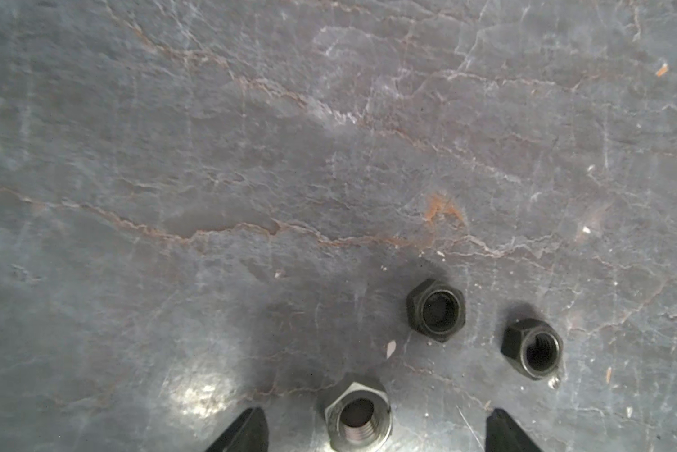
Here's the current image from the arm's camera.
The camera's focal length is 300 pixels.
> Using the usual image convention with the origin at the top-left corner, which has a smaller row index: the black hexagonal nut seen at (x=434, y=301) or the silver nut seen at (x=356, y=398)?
the black hexagonal nut
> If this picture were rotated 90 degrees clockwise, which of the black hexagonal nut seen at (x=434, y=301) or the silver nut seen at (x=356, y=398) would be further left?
the silver nut
